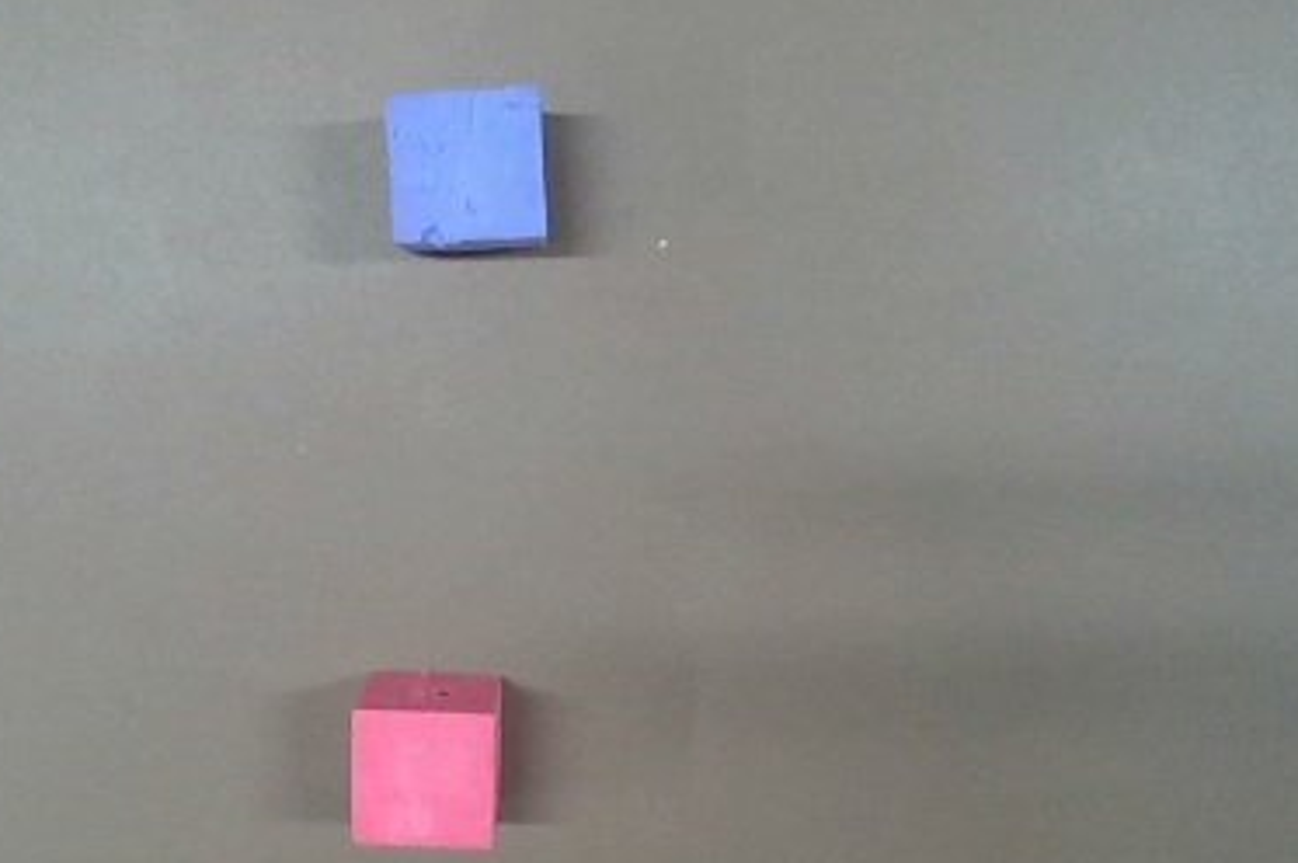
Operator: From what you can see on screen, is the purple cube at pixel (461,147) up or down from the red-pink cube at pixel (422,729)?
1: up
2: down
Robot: 1
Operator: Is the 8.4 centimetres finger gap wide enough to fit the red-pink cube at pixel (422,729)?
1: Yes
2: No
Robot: 1
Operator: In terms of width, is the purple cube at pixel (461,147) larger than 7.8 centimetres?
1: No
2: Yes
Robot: 1
